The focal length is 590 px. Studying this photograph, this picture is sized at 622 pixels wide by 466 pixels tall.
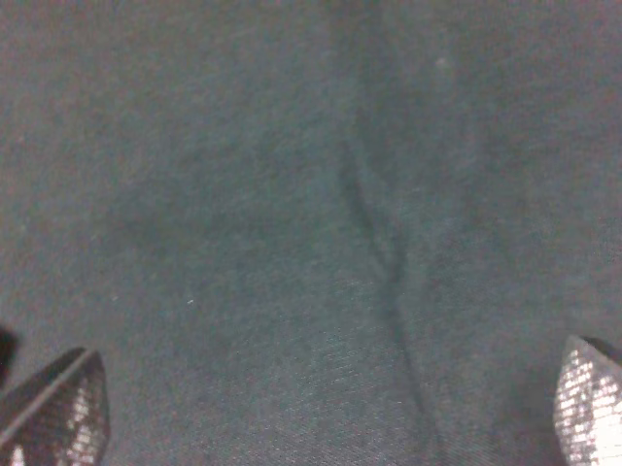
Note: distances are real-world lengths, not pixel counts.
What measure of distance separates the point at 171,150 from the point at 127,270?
83 mm

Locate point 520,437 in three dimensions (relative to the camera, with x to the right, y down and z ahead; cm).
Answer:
(12.1, 11.9, 34.9)

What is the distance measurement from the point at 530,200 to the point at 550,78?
8.3 cm

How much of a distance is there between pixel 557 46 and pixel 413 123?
4.20 inches

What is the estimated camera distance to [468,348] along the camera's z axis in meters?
0.360

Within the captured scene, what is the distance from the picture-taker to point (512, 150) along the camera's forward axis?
1.243 ft

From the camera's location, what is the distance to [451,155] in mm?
381

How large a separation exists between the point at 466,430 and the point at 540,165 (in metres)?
0.170

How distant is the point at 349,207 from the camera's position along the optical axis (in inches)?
14.89

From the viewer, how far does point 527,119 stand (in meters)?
0.382

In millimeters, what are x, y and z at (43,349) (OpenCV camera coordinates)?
(-168, 72, 372)

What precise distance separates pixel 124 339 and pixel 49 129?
0.492ft

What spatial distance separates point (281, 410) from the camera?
1.176ft

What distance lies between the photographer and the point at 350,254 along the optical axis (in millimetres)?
373

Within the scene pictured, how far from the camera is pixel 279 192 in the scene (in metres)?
0.382

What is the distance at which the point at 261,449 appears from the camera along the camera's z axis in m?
0.355

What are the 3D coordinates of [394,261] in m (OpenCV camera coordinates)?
(0.051, 0.017, 0.371)

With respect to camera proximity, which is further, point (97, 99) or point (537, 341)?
point (97, 99)

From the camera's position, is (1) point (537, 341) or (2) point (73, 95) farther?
(2) point (73, 95)

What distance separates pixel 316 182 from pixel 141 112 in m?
0.127

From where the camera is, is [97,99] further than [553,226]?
Yes
